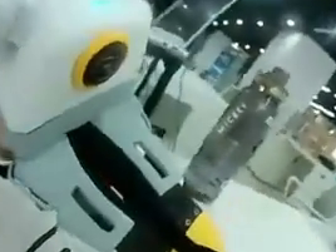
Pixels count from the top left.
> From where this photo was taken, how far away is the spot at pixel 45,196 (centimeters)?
Around 11.4 centimeters.
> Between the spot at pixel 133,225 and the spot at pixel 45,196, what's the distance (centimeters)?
Around 4.6 centimeters.
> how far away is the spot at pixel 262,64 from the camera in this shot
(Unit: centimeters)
Around 481.8 centimeters.
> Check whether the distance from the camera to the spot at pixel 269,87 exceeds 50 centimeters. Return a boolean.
False
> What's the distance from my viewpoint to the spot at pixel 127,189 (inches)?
Around 5.5 inches.
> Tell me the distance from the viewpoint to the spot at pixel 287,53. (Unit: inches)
Around 182.1 inches.
